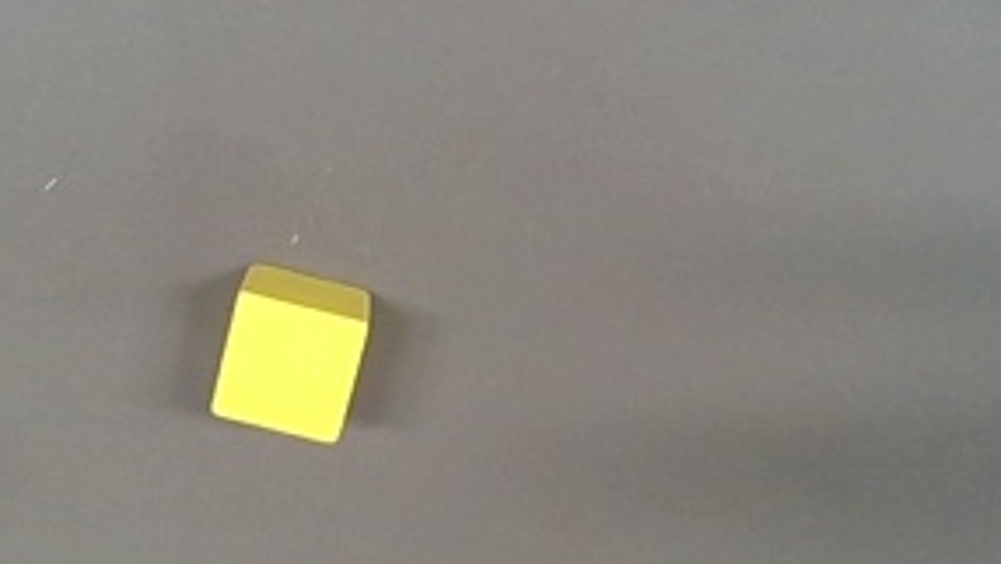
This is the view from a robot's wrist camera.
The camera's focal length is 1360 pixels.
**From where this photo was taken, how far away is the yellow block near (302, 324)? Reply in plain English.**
The depth of the yellow block near (302, 324) is 0.503 meters.

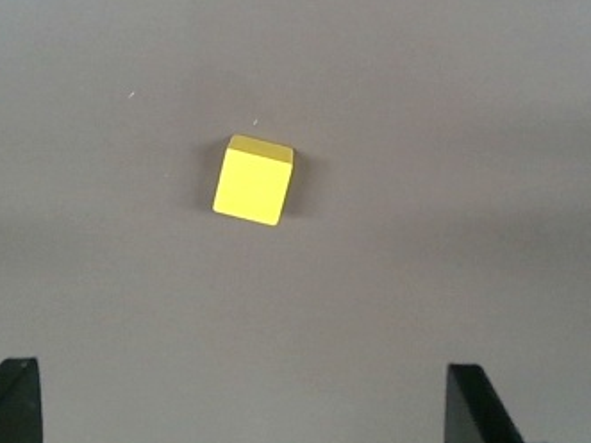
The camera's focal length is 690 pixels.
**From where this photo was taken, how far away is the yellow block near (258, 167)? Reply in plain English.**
The depth of the yellow block near (258, 167) is 0.506 meters.

